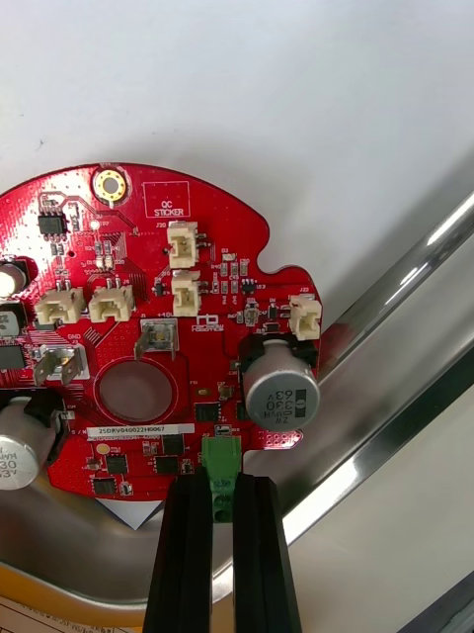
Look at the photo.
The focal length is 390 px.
The distance between the camera and the round red circuit board seen at [148, 326] comes out to nine centimetres.
The distance between the lens and the point at [129, 134] is ten centimetres.
Of the point at [217, 561] and the point at [198, 191], nearest the camera position is the point at [198, 191].
By my estimate, the point at [57, 131] is nine centimetres from the camera.
The distance between the lens and the point at [372, 178] is eleven centimetres.
The estimated distance from the round red circuit board seen at [148, 326] to the point at [372, 178] is seven centimetres.
